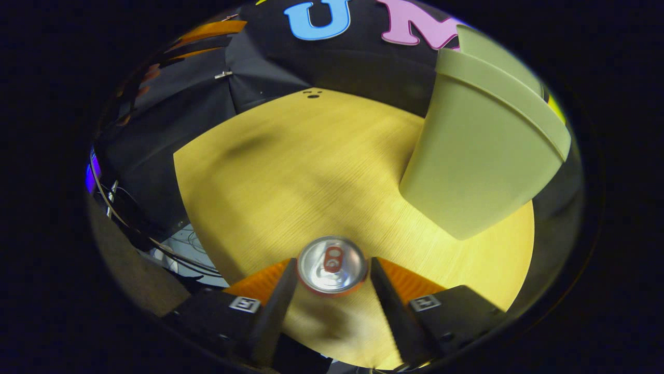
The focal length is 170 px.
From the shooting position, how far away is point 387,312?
7.5 centimetres

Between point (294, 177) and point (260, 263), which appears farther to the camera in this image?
point (294, 177)

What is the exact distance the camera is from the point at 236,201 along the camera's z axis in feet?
0.88

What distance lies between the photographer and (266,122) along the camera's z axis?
458 mm

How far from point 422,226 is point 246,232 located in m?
0.28

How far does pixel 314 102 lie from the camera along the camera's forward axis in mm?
553

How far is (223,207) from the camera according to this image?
0.26m

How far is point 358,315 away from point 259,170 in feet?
1.10

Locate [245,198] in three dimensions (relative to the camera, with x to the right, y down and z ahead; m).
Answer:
(-0.159, 0.012, 0.273)

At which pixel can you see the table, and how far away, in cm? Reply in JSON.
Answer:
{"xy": [290, 171], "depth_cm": 31.3}

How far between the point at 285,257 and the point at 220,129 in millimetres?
559

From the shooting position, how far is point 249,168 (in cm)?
32.2

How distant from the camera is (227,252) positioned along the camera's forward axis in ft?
0.68

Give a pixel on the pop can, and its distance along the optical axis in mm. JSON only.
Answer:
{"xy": [332, 265], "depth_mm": 124}

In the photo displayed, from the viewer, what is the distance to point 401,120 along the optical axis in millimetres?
464

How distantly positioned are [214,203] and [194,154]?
11.30 inches

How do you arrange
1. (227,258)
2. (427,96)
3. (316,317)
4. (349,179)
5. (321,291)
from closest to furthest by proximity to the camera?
1. (321,291)
2. (316,317)
3. (227,258)
4. (349,179)
5. (427,96)

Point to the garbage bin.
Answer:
(477, 166)

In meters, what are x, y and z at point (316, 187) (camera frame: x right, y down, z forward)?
(-0.028, -0.010, 0.288)

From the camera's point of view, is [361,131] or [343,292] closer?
[343,292]
